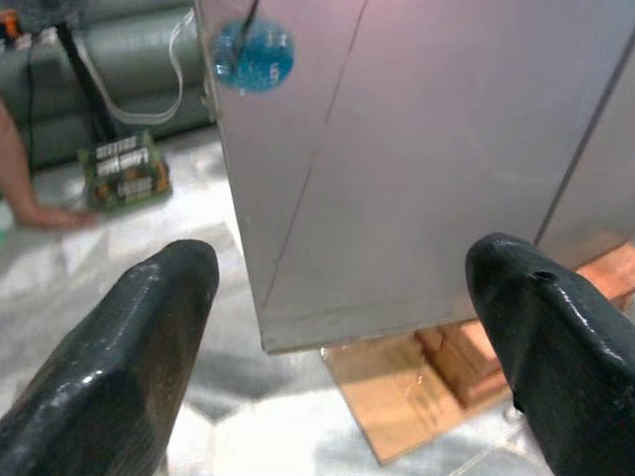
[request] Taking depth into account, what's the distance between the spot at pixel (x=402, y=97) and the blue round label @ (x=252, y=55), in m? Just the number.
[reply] 0.144
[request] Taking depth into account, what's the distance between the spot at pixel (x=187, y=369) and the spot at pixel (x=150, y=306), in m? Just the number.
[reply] 0.022
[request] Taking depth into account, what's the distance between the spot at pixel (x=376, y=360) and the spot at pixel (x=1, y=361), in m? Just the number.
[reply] 0.859
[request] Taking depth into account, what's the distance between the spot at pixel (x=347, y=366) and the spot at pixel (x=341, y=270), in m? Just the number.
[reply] 0.420
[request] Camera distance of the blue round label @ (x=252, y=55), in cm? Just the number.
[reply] 32.3
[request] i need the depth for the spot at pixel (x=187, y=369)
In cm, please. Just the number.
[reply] 8.2
